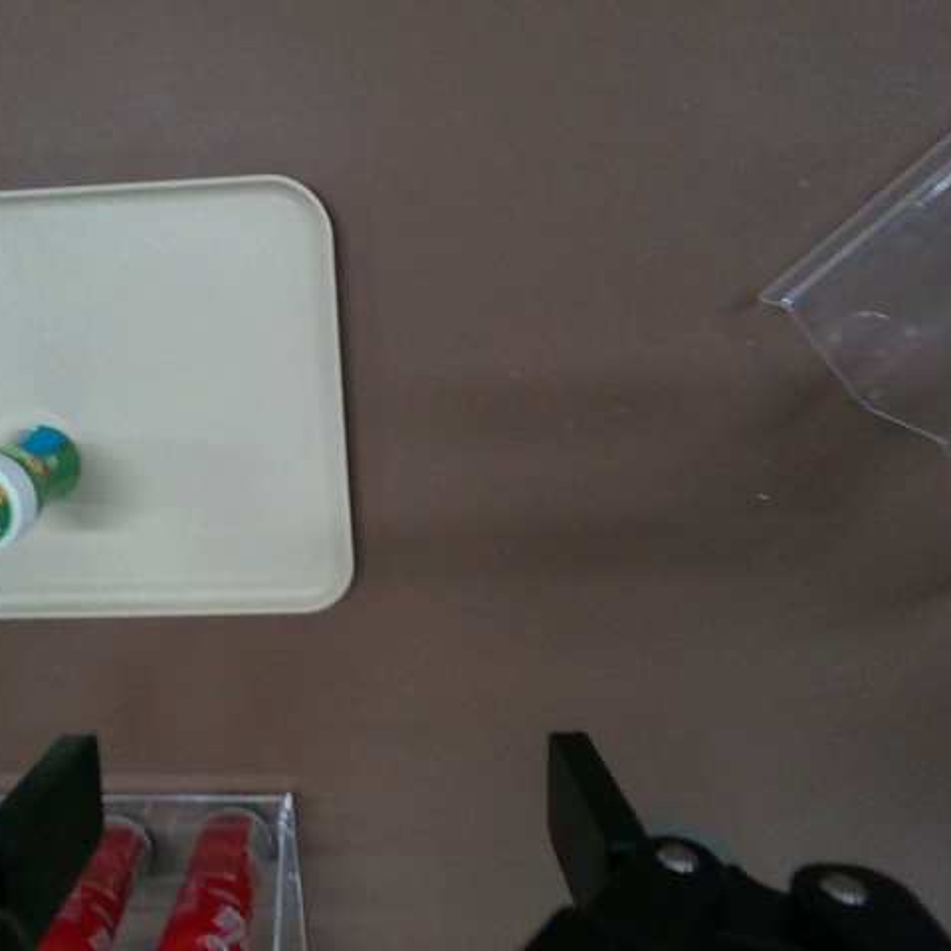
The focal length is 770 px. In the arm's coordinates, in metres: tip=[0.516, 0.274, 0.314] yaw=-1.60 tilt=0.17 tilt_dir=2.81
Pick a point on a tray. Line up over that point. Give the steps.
Tray: at (153, 321)
Going straight down, the gripper lands at: (388, 409)
Error right in the image ≈ -0.139 m
Error up in the image ≈ 0.056 m
Image right, in the arm's axes = (cos(yaw), sin(yaw)) = (cos(-1.60), sin(-1.60)) = (-0.029, -1.000)
Image up, in the arm's axes = (-sin(yaw), cos(yaw)) = (1.000, -0.029)
Move = error right × image right + error up × image up = -0.139 × (-0.029, -1.000) + 0.056 × (1.000, -0.029) = (0.060, 0.137) m
Target = tip + move = (0.516, 0.274) + (0.060, 0.137) = (0.576, 0.411) m
Length of the move = √(0.060² + 0.137²) = 0.150 m
Already lined up (within 0.02 m)? 0.150 ≥ 0.02, so no
